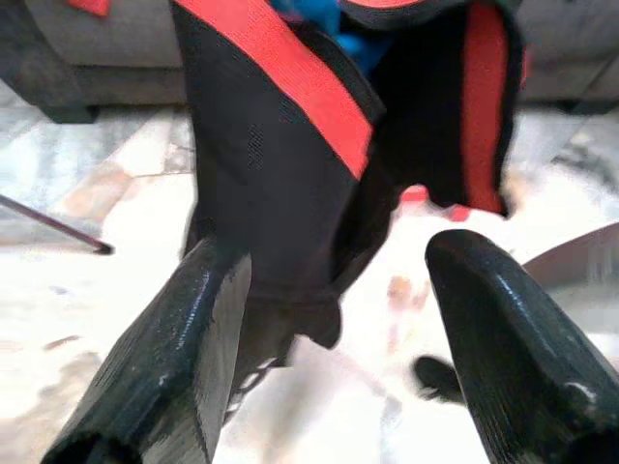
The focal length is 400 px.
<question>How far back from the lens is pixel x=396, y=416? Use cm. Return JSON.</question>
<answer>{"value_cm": 74.7}</answer>
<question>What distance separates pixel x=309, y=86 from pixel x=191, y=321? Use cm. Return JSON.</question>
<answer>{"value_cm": 8.9}</answer>
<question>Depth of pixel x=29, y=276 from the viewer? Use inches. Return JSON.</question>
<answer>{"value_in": 34.4}</answer>
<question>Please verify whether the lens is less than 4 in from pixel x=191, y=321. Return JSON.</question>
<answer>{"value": true}</answer>
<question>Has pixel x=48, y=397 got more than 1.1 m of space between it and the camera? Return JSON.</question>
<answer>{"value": false}</answer>
